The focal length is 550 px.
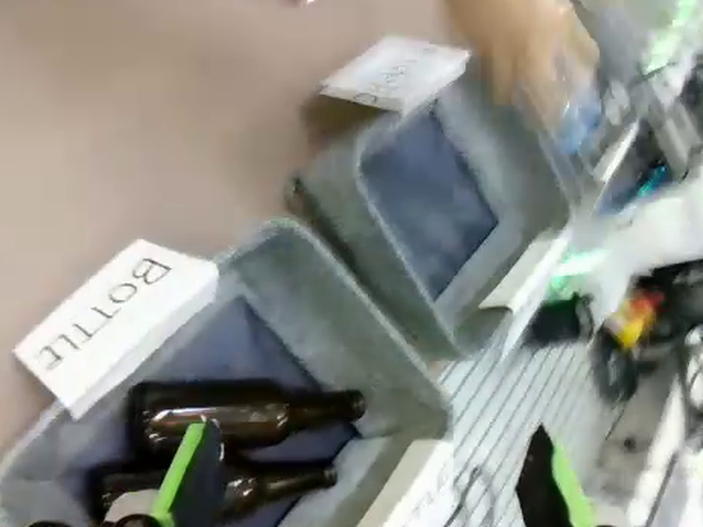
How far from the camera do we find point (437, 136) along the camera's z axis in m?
0.634

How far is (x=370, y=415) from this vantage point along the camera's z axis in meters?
0.468

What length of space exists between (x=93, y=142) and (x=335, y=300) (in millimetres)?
235

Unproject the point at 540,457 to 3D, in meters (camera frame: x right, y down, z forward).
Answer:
(0.048, 0.048, 0.128)

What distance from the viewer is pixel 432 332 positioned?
47.2 centimetres

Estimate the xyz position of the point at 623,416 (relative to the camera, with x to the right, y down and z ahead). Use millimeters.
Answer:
(575, 311, 1036)

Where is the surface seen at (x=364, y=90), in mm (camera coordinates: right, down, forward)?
(13, -160, 496)

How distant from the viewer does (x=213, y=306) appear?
43.7cm

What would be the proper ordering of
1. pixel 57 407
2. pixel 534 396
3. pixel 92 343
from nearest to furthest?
pixel 57 407 → pixel 92 343 → pixel 534 396

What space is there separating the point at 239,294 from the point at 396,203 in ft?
0.676

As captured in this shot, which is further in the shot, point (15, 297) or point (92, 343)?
point (15, 297)

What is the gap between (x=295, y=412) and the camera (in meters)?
0.396

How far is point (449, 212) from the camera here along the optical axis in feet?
2.041

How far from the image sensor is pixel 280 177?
505mm

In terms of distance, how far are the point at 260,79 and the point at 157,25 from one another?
0.115 m

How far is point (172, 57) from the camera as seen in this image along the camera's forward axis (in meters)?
0.465

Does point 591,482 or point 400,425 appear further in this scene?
point 591,482

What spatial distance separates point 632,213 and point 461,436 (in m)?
0.472

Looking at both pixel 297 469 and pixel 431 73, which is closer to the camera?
pixel 297 469

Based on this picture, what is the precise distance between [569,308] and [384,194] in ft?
1.522

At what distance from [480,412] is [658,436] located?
0.455 m

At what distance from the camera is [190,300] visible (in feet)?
1.142

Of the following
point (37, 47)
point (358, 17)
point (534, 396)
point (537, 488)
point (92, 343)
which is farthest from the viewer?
point (534, 396)
